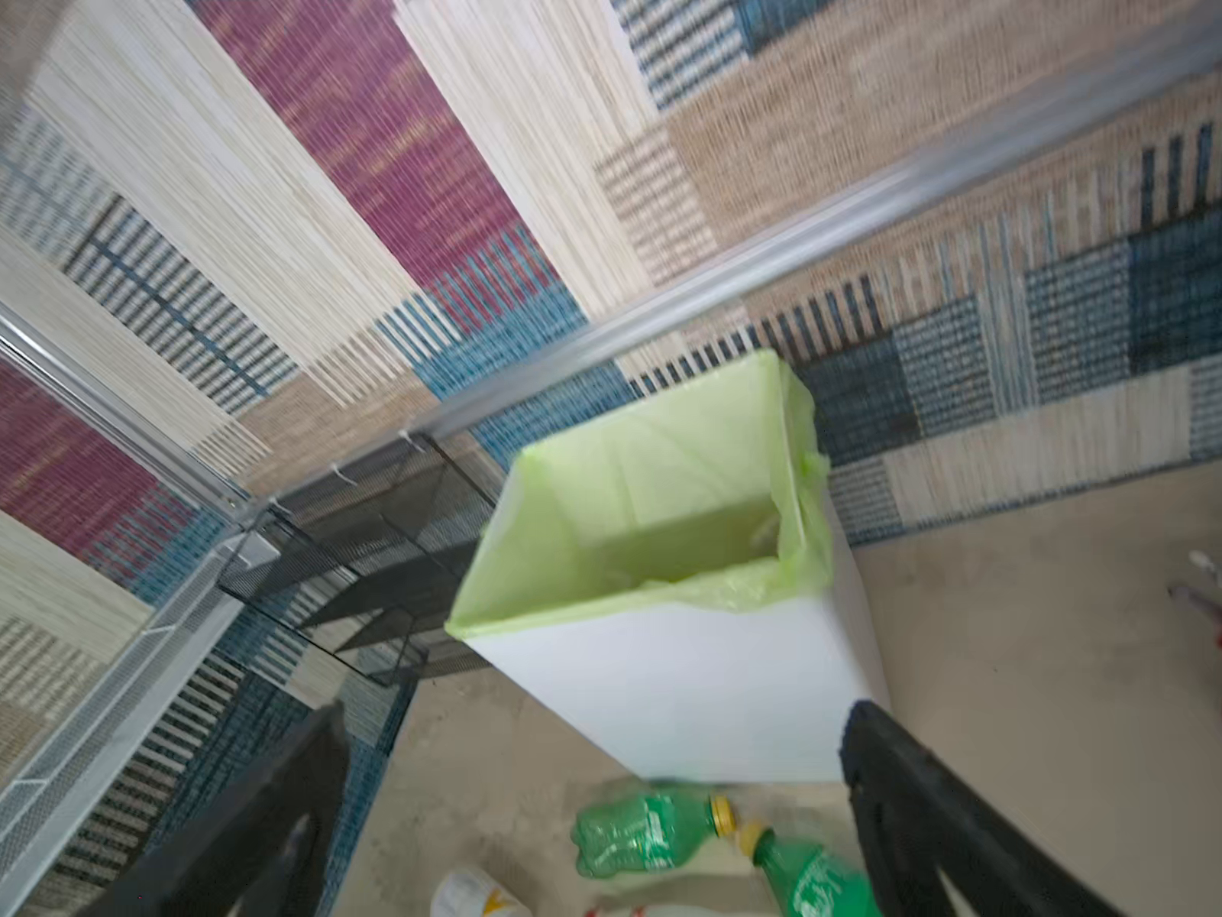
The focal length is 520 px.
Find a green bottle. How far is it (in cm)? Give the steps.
Location: (644, 832)
Edges: (578, 853), (731, 807)
Size in pixels = sqrt((731 - 578)**2 + (853 - 807)**2) = 160 px
Physical size ~ 15.5 cm
Depth = focal length * physical size / size in pixels = 520 * 15.5 / 160 = 50.4 cm
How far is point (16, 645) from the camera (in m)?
0.576
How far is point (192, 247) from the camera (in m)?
0.521
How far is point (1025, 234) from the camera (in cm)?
42.3
